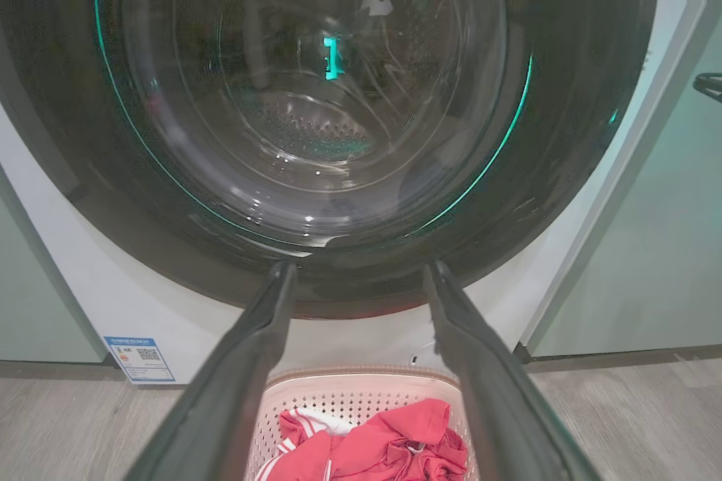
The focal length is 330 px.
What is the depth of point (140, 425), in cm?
49.7
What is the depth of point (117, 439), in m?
0.48
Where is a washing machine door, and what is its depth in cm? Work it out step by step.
Location: (544, 201)
Opposite edges: (37, 159), (600, 159)
Apparent size = 600 - 37 = 563 px
Real size ≈ 47.0 cm
Depth = focal length * real size / apparent size = 330 * 47.0 / 563 = 27.5 cm
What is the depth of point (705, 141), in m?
0.34
